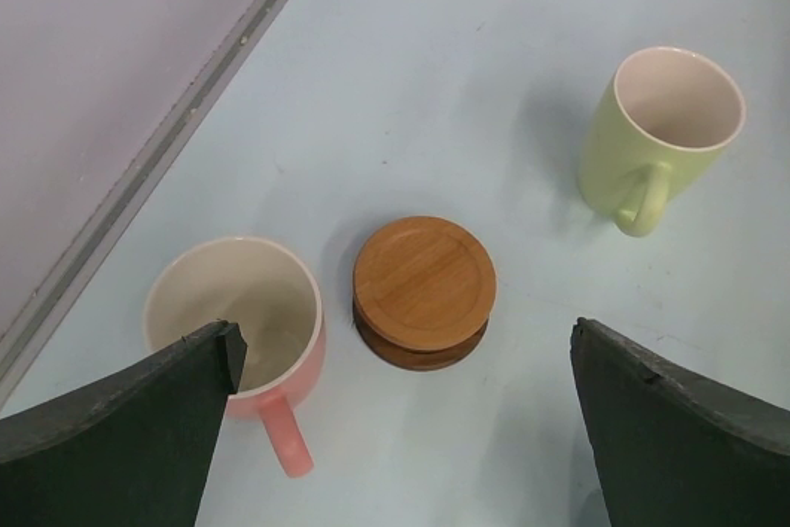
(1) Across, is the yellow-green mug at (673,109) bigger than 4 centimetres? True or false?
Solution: true
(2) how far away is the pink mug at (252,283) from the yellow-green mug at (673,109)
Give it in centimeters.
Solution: About 30 centimetres.
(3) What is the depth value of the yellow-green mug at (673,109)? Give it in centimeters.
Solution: 39 centimetres.
